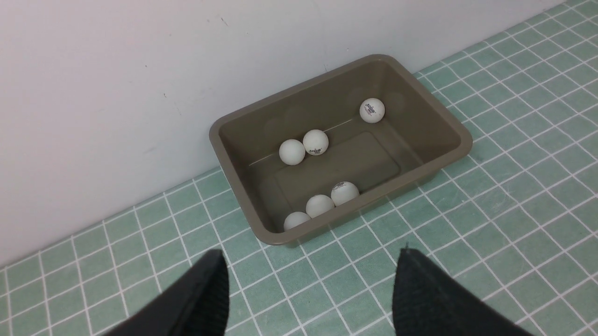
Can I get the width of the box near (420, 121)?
Approx. 0.309 m.

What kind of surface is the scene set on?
The scene is set on a flat greenish-grey surface with a plain pale area beside it.

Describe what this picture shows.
An open brown box holding several small white balls sits on a flat surface, with the dark tips of a gripper at the bottom edge.

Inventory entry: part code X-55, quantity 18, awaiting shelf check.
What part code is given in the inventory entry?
The part code is X-55.

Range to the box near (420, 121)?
Approx. 0.616 m.

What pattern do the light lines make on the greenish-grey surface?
Grid

